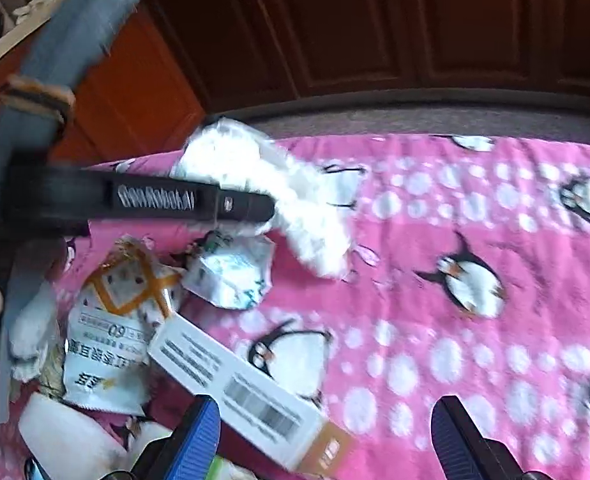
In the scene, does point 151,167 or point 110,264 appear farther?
point 151,167

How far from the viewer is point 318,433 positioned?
14.0 cm

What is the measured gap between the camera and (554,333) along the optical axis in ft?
0.564

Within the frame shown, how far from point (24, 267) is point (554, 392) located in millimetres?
247

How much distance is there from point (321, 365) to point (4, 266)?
0.167 meters

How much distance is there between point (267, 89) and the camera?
1.318 metres

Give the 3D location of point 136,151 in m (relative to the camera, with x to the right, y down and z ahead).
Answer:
(-0.503, -0.297, 1.174)

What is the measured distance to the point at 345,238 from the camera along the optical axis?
0.248m

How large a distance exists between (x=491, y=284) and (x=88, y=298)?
0.266 meters

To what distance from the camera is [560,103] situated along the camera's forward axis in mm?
998

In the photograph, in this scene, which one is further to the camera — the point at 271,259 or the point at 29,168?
the point at 271,259

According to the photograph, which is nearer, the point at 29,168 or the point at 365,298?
the point at 29,168

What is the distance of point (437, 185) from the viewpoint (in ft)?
0.864

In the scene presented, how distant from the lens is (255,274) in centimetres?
24.9

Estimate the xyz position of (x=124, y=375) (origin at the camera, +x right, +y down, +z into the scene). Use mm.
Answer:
(-114, 85, 232)

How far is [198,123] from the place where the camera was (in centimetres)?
144.2

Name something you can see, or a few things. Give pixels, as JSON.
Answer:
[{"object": "countertop", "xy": [16, 22]}]

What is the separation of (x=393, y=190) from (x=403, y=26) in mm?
968
